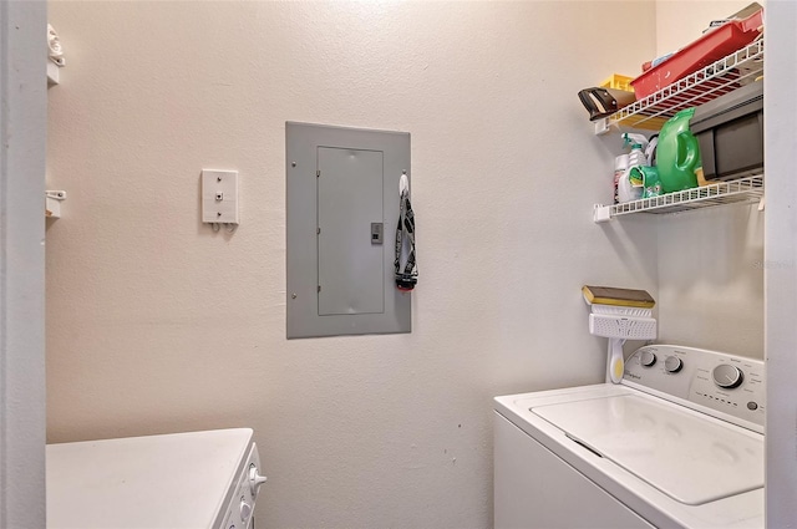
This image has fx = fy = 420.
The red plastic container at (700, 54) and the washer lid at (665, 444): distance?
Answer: 89.8 centimeters
